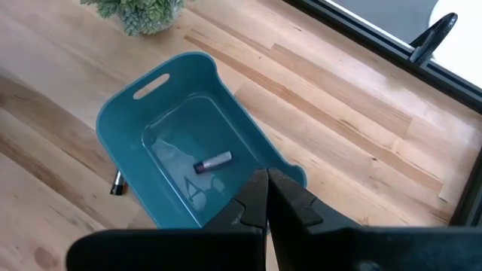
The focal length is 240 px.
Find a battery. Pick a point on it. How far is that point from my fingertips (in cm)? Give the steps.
Where the fingertips would meet: pixel (269, 178), depth ≈ 10.9 cm
Battery: pixel (221, 158), depth ≈ 32.3 cm
Forward = object depth - fingertip depth = 32.3 - 10.9 = 21.4 cm
Right of the fingertips ≈ -4.3 cm
Down from the fingertips ≈ 1.0 cm
Straight-line distance = sqrt(forward^2 + right^2 + down^2) = sqrt(21.4^2 + (-4.3)^2 + 1.0^2) = 21.9 cm
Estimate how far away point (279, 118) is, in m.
0.34
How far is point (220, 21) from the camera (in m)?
0.37
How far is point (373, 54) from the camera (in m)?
0.37
